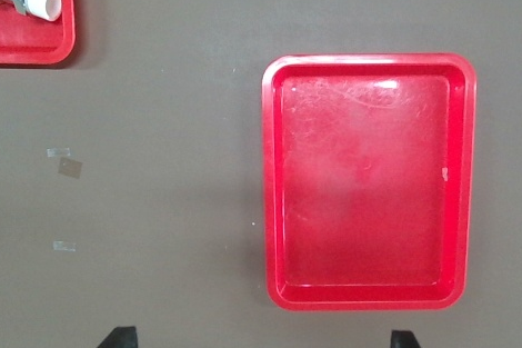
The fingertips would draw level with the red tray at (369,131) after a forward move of 0.411 meters.
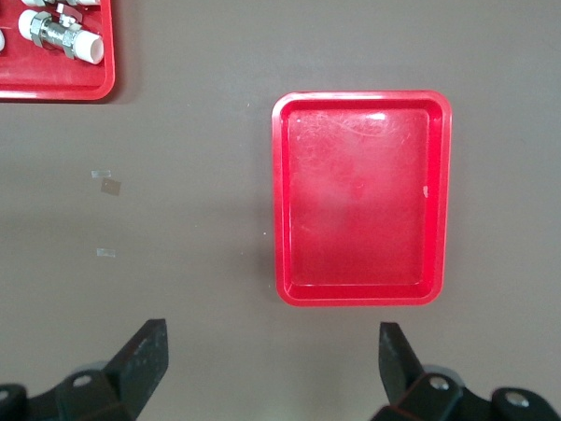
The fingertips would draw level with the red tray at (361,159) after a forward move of 0.412 meters.
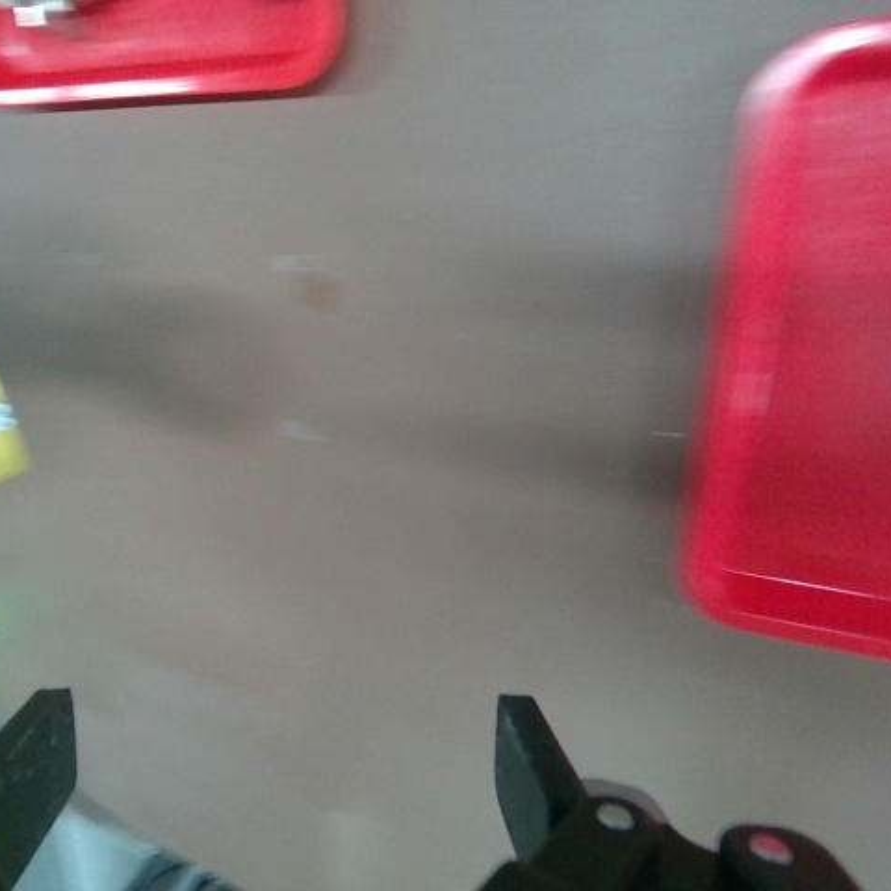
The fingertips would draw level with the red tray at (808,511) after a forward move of 0.264 meters.
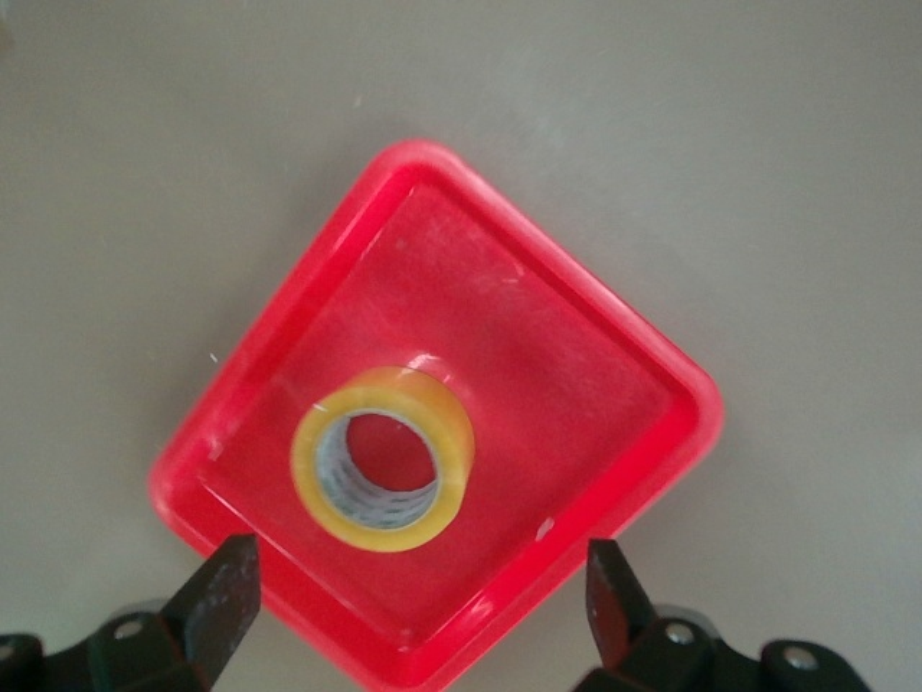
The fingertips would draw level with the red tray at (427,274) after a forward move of 0.211 meters.
